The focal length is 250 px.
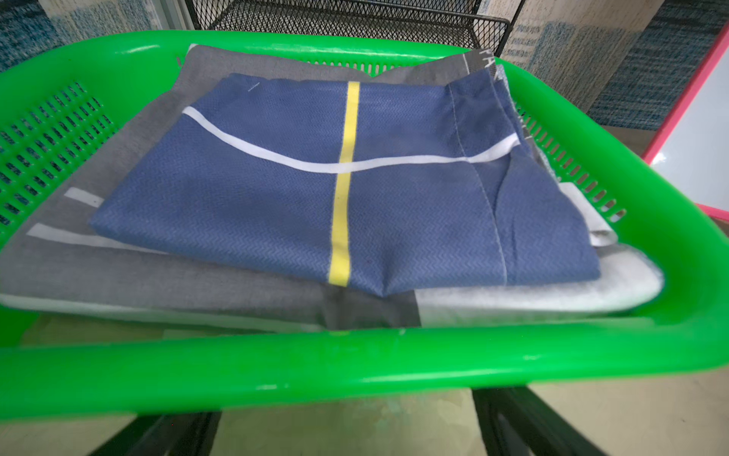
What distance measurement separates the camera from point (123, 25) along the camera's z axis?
0.963 feet

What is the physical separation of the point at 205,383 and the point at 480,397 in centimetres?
8.2

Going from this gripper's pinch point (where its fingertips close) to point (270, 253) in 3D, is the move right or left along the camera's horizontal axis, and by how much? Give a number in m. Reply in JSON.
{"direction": "left", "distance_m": 0.033}

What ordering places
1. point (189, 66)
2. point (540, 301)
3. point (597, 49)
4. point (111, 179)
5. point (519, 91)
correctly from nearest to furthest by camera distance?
point (540, 301) < point (111, 179) < point (189, 66) < point (519, 91) < point (597, 49)

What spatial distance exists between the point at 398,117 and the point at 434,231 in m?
0.09

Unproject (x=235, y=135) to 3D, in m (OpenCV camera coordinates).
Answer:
(-0.066, -0.045, 0.141)

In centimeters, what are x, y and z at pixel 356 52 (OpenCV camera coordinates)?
(0.1, -12.1, 19.5)

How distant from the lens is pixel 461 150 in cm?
14.5

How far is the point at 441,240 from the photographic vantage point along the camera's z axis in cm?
10.2

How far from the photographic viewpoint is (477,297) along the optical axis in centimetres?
9.4

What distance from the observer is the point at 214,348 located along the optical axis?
0.223ft

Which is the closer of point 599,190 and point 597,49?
point 599,190

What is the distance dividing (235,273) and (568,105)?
0.24 meters

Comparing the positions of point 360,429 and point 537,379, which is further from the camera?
point 360,429

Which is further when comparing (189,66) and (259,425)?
(189,66)

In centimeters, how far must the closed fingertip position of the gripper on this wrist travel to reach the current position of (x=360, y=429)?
6.8

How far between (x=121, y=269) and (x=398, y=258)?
0.11 m

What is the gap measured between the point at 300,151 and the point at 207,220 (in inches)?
2.41

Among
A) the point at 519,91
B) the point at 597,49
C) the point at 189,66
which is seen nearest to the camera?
the point at 189,66

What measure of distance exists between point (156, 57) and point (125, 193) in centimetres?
13.7

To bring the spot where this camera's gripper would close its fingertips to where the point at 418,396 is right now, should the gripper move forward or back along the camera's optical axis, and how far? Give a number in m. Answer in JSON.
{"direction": "forward", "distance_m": 0.052}

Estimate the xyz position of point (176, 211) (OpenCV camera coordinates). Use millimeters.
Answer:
(-75, -4, 107)

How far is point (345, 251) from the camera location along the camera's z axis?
10.4 centimetres

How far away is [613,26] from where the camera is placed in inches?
13.17

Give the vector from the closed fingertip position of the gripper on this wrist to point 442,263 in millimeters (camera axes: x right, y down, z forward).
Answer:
(33, -36, 1)

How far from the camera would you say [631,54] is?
0.35 meters

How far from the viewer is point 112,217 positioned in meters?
0.10
